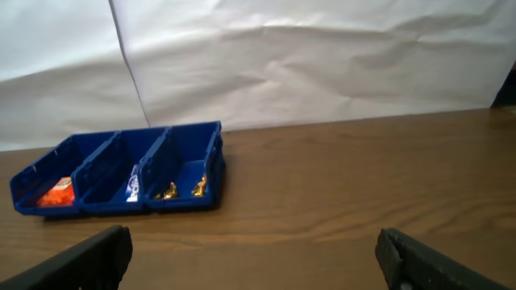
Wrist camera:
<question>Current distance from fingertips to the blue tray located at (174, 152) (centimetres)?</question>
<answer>40.5 centimetres</answer>
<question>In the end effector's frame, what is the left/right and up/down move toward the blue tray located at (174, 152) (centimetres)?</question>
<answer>15.4 centimetres to the left / 16.0 centimetres down</answer>
